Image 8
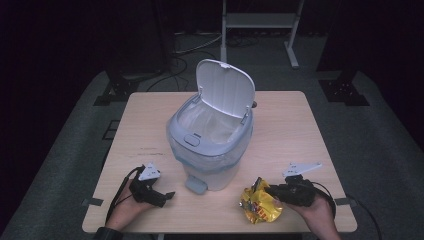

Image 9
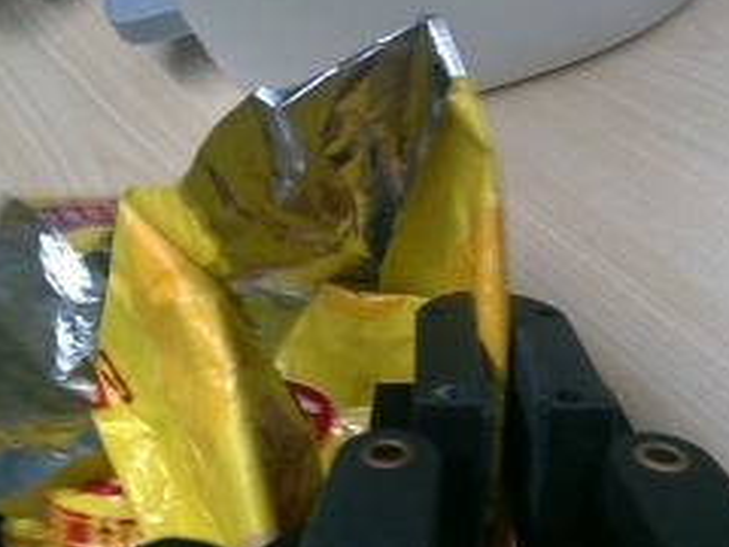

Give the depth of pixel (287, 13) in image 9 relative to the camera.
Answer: Close to 18.6 centimeters.
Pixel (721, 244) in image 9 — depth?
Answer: Its depth is about 16.6 centimeters.
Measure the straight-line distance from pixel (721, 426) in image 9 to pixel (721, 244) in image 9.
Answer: About 4.9 centimeters.
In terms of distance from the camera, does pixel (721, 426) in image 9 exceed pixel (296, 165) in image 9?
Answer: Yes
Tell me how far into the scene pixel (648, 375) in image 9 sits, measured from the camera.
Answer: About 15.6 centimeters from the camera.
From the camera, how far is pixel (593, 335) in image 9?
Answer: 16.5 centimeters from the camera.
